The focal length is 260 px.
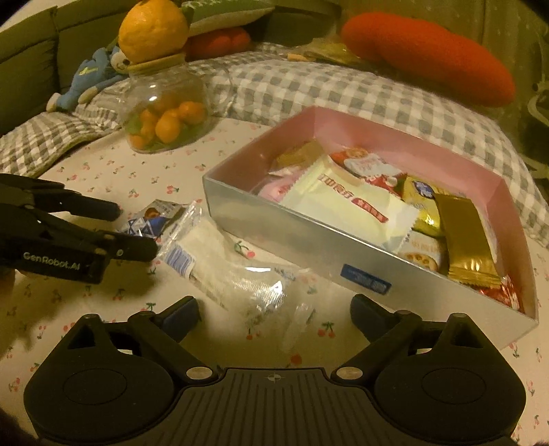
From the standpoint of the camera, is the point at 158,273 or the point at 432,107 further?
the point at 432,107

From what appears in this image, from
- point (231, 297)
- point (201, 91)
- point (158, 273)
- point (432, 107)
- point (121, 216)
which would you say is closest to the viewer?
point (231, 297)

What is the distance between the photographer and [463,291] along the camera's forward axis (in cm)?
11.0

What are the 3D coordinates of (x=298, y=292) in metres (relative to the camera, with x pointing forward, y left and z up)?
(0.160, -0.015, -0.035)

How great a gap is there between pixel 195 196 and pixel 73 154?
25.6cm

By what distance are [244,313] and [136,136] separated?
0.942 ft

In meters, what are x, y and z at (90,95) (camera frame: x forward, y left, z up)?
(0.418, 0.439, 0.335)

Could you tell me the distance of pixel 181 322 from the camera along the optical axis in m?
0.10

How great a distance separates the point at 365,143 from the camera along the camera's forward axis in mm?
281

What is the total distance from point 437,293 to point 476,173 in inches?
7.89

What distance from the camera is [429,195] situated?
19.3 cm

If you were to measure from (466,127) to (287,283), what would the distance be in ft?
0.98

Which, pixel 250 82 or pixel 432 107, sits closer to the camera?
pixel 432 107

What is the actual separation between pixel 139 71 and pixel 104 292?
0.882 feet

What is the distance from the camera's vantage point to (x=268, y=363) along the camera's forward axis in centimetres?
12.8

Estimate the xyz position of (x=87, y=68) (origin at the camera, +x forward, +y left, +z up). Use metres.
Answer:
(0.414, 0.485, 0.434)

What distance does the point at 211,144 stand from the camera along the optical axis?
0.31 metres

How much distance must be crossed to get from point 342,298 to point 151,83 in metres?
0.33

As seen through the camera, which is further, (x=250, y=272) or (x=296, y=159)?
(x=296, y=159)

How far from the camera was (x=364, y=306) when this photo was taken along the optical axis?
110 millimetres

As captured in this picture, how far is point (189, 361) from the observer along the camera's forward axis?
0.201 feet

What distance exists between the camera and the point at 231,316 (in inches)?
5.89

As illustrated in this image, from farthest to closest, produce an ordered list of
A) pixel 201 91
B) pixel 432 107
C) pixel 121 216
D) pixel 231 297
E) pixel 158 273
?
pixel 201 91 → pixel 432 107 → pixel 121 216 → pixel 158 273 → pixel 231 297
